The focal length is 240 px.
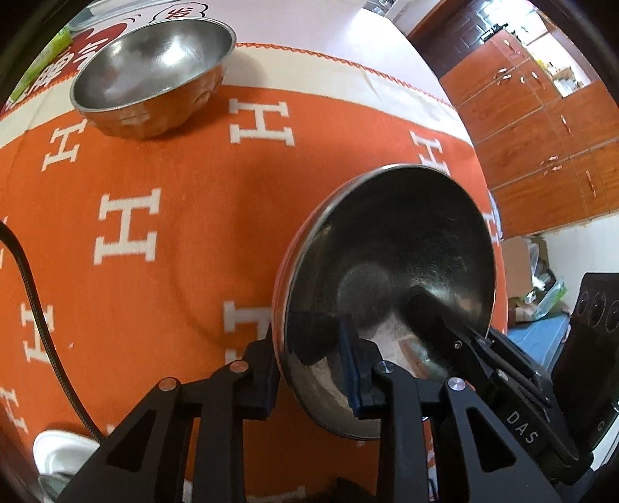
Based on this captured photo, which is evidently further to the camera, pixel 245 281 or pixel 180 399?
pixel 245 281

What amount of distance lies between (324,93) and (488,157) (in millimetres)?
1576

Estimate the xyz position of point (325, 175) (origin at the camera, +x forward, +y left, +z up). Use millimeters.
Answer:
(153, -12, 59)

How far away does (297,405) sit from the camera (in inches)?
4.89

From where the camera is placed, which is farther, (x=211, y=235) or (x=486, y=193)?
(x=486, y=193)

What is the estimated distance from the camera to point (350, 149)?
0.538 feet

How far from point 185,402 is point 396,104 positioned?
0.282 meters

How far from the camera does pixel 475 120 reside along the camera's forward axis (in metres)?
1.102

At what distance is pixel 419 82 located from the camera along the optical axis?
228 mm

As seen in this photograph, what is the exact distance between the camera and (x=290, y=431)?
120 millimetres

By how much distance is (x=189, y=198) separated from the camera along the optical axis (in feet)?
0.401

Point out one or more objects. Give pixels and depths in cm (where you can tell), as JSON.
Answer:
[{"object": "steel bowl", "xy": [155, 73]}, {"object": "orange cloth", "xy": [155, 271], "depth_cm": 11.1}]

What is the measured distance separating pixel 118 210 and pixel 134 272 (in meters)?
0.040

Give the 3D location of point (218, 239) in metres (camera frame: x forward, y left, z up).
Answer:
(0.125, 0.049, 0.013)

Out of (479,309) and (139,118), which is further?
(479,309)

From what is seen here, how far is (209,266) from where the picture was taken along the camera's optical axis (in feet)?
0.398

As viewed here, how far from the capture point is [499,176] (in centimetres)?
105.6

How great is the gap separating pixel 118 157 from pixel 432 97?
350 millimetres
